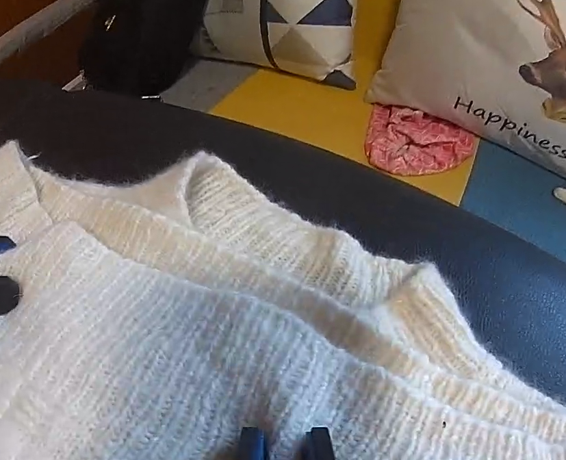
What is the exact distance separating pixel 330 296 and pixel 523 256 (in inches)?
3.97

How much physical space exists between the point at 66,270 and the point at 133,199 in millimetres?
46

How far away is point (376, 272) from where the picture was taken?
0.555 feet

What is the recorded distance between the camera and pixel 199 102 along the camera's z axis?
24.87 inches

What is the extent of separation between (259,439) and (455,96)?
53.1cm

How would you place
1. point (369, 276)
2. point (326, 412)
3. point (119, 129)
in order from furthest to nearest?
point (119, 129) → point (369, 276) → point (326, 412)

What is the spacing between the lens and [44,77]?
2.339ft

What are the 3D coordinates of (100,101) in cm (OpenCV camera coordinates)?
(-13.6, -10.3, 28.9)

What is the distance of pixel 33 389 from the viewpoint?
123mm

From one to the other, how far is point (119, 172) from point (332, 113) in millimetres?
411

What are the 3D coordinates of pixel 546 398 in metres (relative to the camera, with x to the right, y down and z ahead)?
(0.100, 0.058, 0.126)

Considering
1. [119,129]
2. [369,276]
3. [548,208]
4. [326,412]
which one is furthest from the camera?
[548,208]

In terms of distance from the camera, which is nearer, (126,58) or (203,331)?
(203,331)

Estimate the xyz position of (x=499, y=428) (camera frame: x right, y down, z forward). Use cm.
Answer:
(7.5, 6.4, 11.8)

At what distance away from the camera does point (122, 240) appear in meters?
0.17

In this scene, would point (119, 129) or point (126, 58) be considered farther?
point (126, 58)

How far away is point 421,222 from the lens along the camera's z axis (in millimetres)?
190

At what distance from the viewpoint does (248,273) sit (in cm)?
16.1

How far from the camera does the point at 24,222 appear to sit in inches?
6.97

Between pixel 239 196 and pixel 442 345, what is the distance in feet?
0.36

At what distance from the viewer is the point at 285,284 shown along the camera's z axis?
156mm

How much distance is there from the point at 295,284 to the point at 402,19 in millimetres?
523

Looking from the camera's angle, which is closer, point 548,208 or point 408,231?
point 408,231
